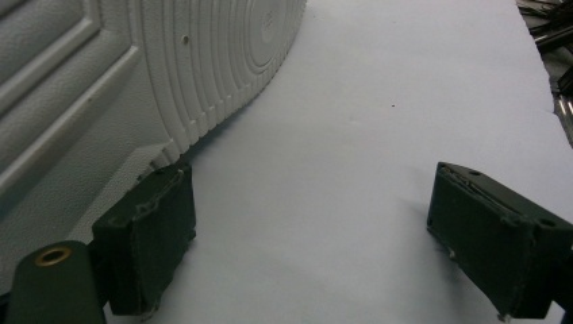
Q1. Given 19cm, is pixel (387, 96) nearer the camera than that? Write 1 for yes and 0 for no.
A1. 1

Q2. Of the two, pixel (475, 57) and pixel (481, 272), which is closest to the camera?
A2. pixel (481, 272)

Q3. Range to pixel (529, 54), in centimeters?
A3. 16.3

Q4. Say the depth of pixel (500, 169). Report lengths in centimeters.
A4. 11.8

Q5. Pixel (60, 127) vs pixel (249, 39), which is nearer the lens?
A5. pixel (60, 127)

